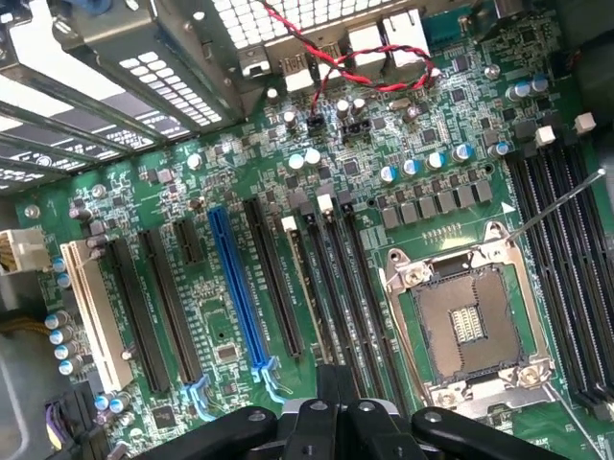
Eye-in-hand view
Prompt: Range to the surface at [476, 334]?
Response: It's about 21.2 centimeters away.

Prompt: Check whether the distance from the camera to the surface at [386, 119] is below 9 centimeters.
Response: No.

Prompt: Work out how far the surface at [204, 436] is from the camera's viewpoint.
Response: 8.3 centimeters.

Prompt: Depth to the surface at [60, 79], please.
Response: Estimated at 12.2 centimeters.

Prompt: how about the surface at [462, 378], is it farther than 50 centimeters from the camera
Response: No.

